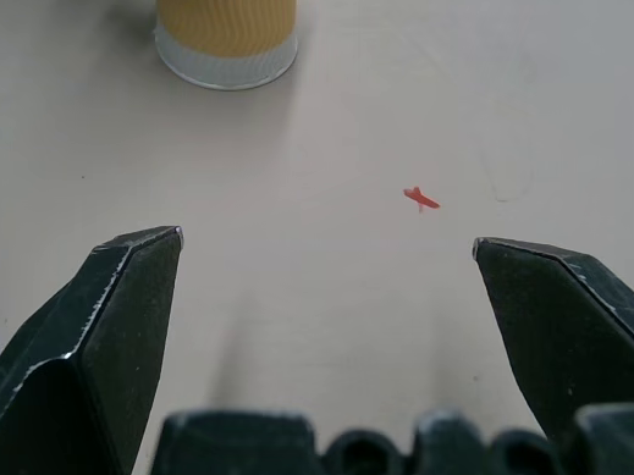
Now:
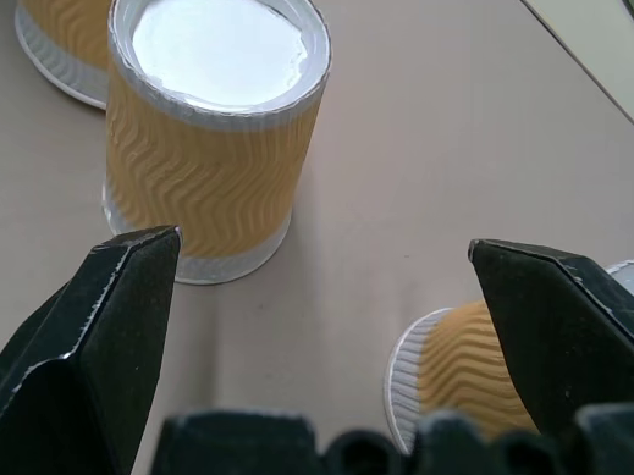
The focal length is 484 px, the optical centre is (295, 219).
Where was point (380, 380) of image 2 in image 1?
out of view
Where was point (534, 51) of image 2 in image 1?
out of view
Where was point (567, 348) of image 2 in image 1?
on the gripper
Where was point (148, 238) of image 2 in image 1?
on the gripper
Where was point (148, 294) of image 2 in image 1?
on the gripper
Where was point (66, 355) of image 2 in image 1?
on the gripper
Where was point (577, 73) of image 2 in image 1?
out of view
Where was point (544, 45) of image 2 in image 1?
out of view
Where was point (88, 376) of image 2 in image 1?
on the gripper
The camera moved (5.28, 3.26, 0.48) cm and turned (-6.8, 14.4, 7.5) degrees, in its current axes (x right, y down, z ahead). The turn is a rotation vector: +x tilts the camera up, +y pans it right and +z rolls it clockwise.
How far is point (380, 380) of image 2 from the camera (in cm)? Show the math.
Match in image 1: out of view, so can't triangulate
Depth ≈ 17.1 cm
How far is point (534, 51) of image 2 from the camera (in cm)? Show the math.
Match in image 1: out of view, so can't triangulate
Depth ≈ 29.6 cm
